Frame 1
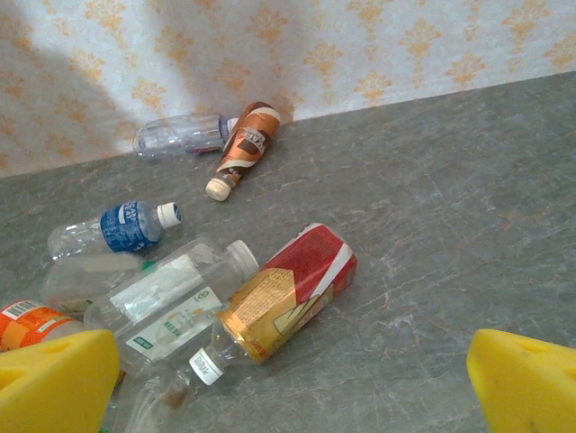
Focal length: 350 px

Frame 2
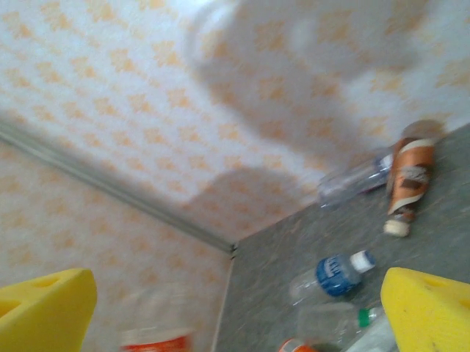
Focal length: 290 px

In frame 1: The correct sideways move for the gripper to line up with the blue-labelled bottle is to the left.
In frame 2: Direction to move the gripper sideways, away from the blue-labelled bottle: left.
